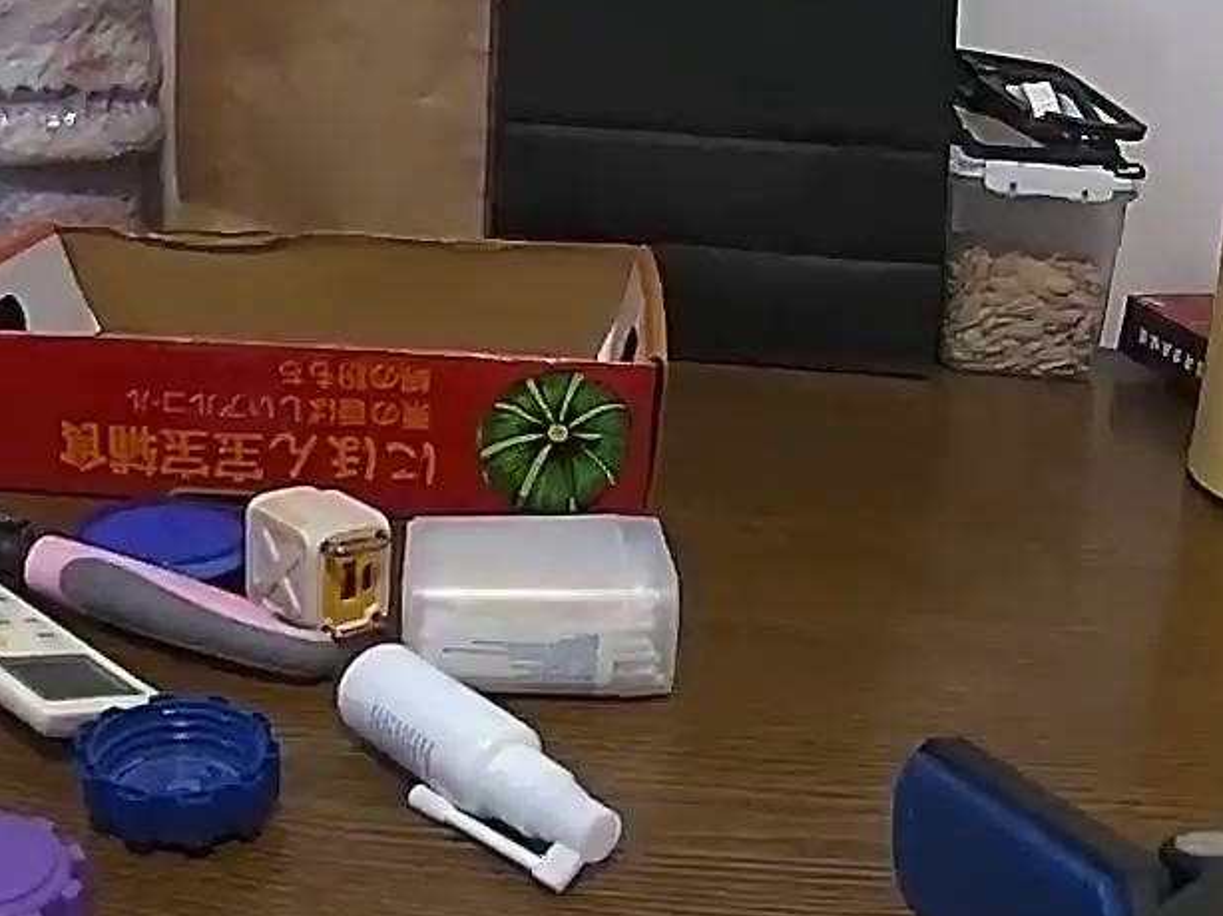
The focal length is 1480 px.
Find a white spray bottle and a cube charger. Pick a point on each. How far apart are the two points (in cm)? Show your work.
White spray bottle: at (471, 743), depth ≈ 37.7 cm
Cube charger: at (315, 554), depth ≈ 46.9 cm
Offset in the image plane ≈ 6.1 cm
Depth offset = 46.9 − 37.7 = 9.2 cm
Distance = √(offset in the image plane² + depth offset²) = √(6.1² + 9.2²) = 11.0 cm
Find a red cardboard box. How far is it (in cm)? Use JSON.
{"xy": [261, 425], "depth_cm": 58.0}
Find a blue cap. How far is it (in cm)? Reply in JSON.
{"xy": [180, 769], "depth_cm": 37.4}
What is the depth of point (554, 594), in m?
0.441
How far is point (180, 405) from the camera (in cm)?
58.1
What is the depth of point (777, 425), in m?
0.706
